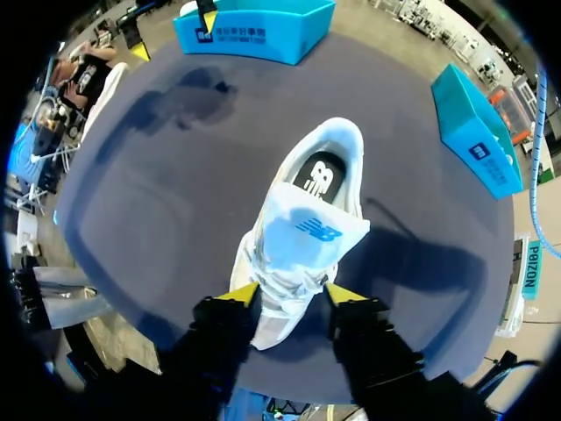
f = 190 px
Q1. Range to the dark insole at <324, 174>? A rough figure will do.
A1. 9 inches

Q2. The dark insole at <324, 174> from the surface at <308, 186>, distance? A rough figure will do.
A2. 1 inch

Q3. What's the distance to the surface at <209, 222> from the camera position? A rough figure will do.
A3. 10 inches

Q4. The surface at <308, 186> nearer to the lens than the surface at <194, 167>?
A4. yes

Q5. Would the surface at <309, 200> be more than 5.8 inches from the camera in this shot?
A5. no

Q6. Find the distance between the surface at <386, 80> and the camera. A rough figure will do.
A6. 14 inches

